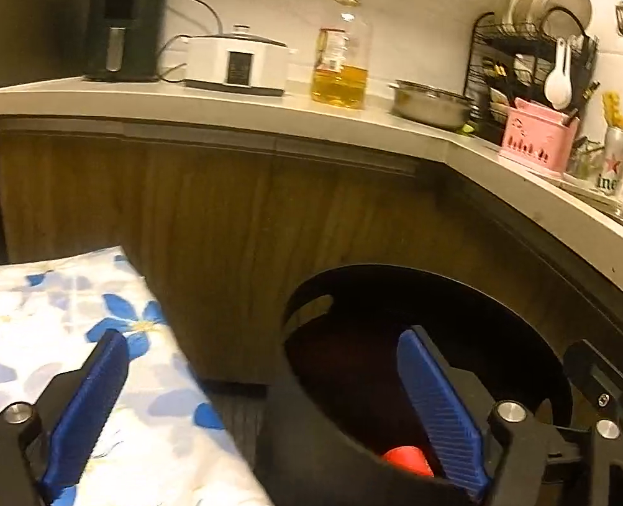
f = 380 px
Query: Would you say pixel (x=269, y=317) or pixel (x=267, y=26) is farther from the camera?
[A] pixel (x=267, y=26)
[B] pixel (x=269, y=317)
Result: A
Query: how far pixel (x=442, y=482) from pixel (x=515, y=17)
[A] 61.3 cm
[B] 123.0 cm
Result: B
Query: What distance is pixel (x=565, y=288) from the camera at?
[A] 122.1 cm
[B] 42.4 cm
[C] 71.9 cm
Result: B
